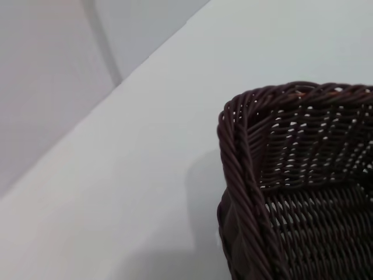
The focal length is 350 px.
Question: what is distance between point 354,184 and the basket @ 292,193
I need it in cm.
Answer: about 6.2 cm

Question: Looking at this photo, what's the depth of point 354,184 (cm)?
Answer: about 35.4 cm

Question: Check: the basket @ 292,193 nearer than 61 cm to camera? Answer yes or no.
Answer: yes

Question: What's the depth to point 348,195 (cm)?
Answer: about 34.8 cm

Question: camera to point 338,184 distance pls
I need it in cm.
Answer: about 35.5 cm

